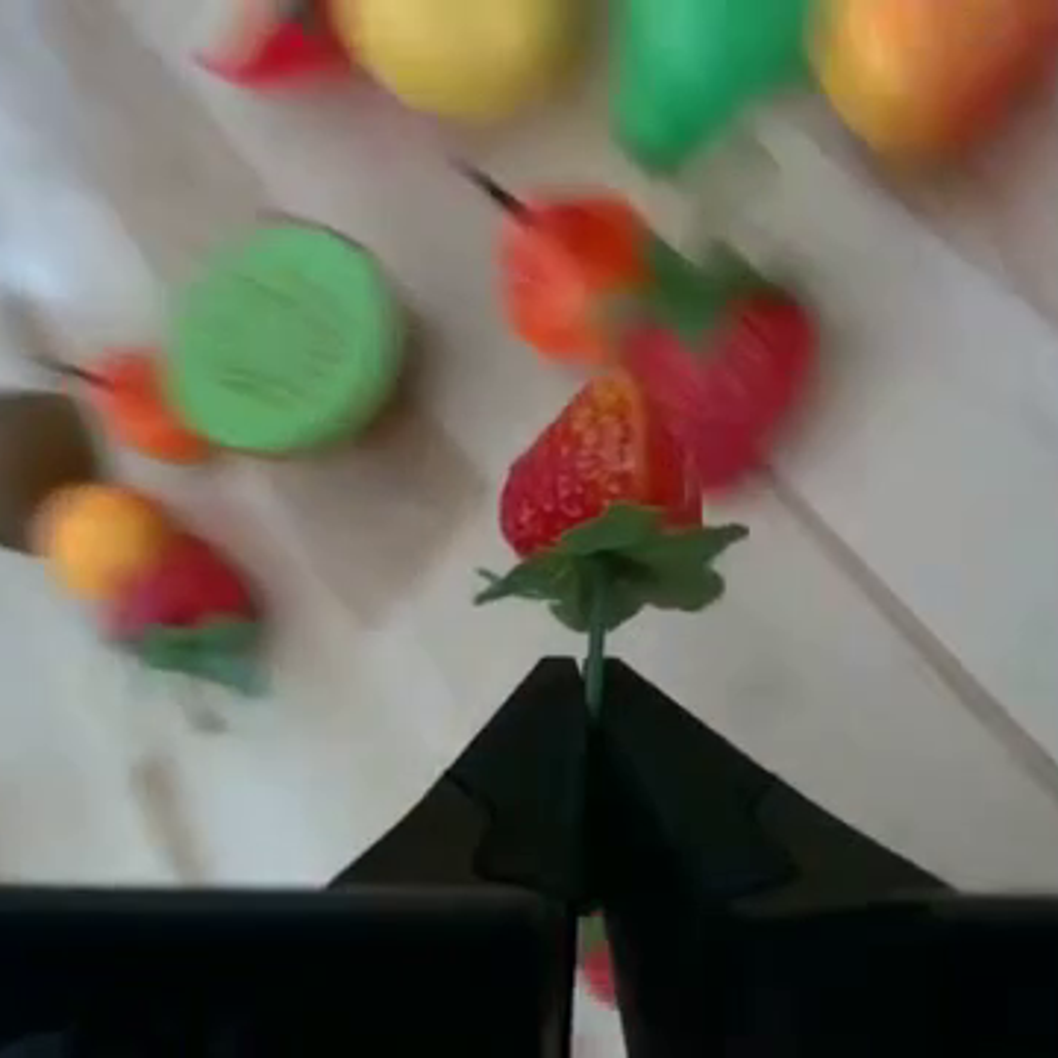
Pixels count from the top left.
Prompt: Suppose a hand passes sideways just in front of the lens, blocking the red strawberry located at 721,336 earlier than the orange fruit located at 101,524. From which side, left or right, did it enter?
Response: Right.

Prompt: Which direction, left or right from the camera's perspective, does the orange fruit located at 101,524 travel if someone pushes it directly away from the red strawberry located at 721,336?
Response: Left.

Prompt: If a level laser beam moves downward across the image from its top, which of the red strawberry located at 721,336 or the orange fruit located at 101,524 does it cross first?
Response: The red strawberry.

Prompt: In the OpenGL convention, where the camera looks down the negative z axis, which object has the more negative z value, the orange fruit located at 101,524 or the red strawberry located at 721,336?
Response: The orange fruit.

